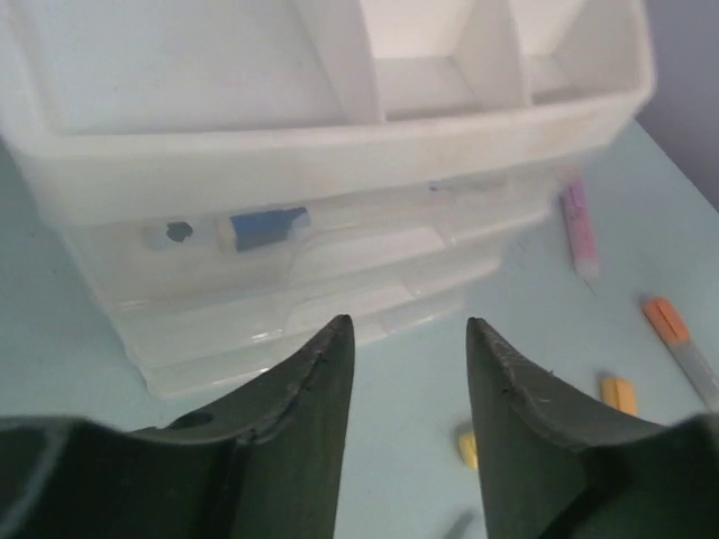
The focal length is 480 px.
Query: In this wrist camera shot, should the orange highlighter at (669, 325) be moved to the right or to the left to line up with the gripper?
Result: Left
Query: Up or down in the image: which way must the orange highlighter at (669, 325) move to reach the pink highlighter at (579, 238)?
Result: Up
Query: Determine whether the pink highlighter at (579, 238) lies to the left or right of the gripper fingers in image coordinates.
Result: Right
